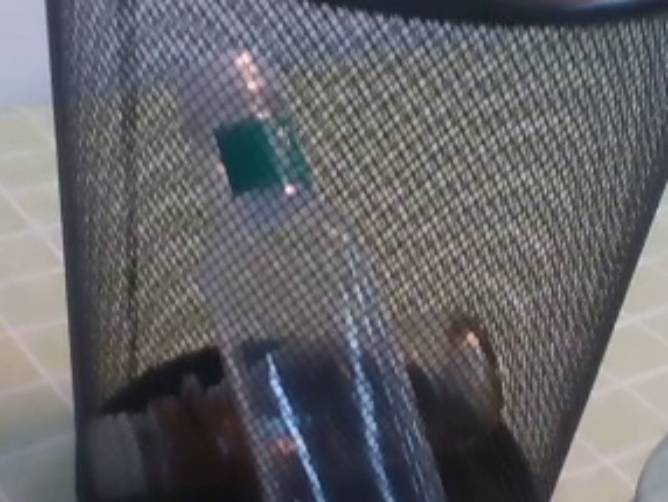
Question: I'm wondering how far the spot at pixel (169, 47) is from the spot at pixel (547, 22). Report lengths in inches.
Answer: Roughly 3.9in

Question: Estimate the camera's range to the spot at pixel (547, 22). Report lengths in inches.
Answer: Roughly 13.9in

Question: Tell me the distance from the viewpoint to the spot at pixel (169, 47). Report lengths in inches.
Answer: Roughly 14.7in

Question: So how far is the spot at pixel (129, 412) from the spot at pixel (129, 489) (inches)?
Answer: Roughly 1.3in

